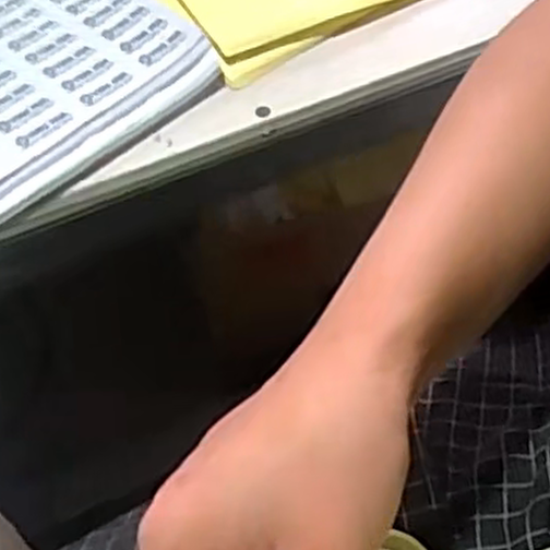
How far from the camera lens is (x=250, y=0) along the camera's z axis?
612 millimetres

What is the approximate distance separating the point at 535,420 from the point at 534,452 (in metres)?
0.022

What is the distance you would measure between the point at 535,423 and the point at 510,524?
2.18 inches

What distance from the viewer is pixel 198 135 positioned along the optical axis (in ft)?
1.809

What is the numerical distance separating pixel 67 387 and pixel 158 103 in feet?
1.708

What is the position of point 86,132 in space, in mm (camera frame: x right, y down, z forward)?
(-116, -90, 542)

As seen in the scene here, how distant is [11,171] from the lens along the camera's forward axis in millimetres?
525

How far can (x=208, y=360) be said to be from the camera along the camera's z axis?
1.027 m

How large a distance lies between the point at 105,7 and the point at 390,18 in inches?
7.91

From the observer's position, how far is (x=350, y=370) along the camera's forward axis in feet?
0.941

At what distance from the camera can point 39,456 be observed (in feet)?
3.307

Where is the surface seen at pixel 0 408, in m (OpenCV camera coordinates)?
(-0.294, 0.142, 0.975)

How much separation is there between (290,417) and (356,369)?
27 mm

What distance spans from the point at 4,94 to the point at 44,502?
0.596 meters

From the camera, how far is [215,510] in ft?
0.915

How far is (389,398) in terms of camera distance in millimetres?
282

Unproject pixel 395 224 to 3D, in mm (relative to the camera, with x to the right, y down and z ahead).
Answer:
(48, -20, 334)

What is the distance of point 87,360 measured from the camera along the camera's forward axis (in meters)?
0.984
